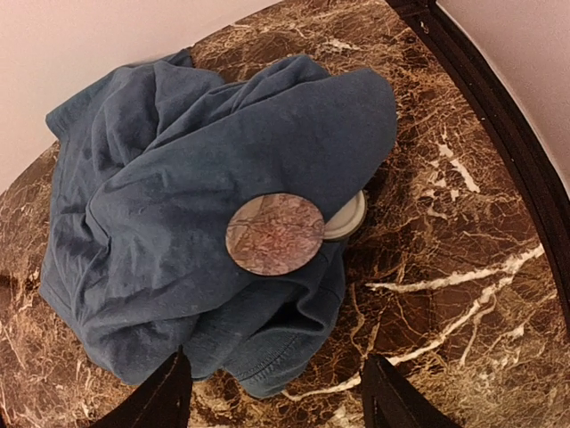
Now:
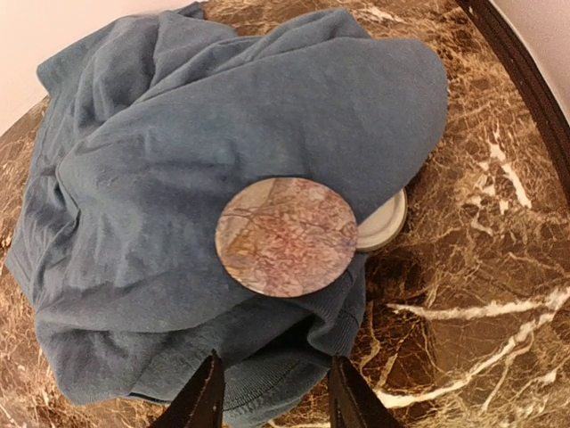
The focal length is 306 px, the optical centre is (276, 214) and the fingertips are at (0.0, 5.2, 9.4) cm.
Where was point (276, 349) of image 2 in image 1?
[278, 323]
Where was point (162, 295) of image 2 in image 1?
[192, 287]
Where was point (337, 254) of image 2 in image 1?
[310, 242]
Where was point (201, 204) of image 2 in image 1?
[213, 220]
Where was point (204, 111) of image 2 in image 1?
[206, 152]
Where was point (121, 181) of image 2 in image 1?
[149, 210]
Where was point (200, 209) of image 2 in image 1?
[212, 223]
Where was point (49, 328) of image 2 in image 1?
[98, 333]
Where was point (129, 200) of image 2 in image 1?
[158, 223]
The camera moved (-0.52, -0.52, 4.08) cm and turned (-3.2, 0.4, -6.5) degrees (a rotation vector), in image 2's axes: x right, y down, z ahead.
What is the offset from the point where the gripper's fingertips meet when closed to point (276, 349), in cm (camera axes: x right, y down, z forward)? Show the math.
Same point in image 1: (278, 323)
Lens distortion: too large to triangulate
Depth by eye: about 10.4 cm
Right of the camera: about 0.0 cm
Down from the camera: about 4.9 cm
Offset = (right, down, depth) - fingertips = (0.0, 4.9, 10.4) - (0.0, 5.2, 9.4) = (0.0, -0.3, 1.0) cm
Would the fingertips close on that exact spot? maybe
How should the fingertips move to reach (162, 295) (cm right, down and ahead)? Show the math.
Same point in image 1: (192, 287)
Lens distortion: small
Without the rotation = (192, 287) rotated by (3.2, -0.4, 6.5) degrees = (184, 259)
Disparity in y = 259 - 295 = -36 px
Pixels from centre = 259 - 214 = 45 px
Depth = (focal length * move down - pixels from centre * move ahead) / disparity = (306 * (-0.52) - 45 * 4.08) / (-36) = (-159.12 - 183.6) / (-36) = -342.72 / (-36) = 9.5 cm
Right of the camera: about -3.8 cm
Down from the camera: about 2.7 cm
Offset = (right, down, depth) - fingertips = (-3.8, 2.7, 9.5) - (0.0, 5.2, 9.4) = (-3.8, -2.5, 0.1) cm
Would the fingertips close on that exact spot? no
